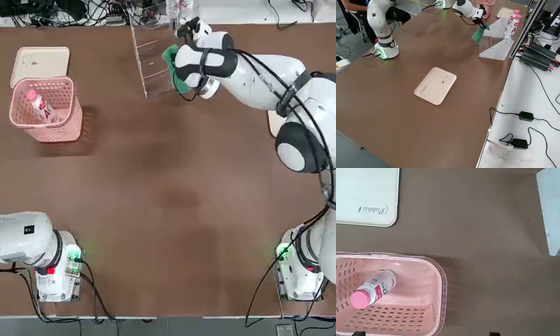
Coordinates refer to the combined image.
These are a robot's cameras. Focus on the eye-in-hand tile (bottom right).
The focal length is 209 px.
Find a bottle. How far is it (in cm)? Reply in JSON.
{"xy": [373, 289], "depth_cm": 46.7}
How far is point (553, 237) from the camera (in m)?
0.573
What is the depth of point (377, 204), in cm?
60.1
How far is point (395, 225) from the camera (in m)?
0.613
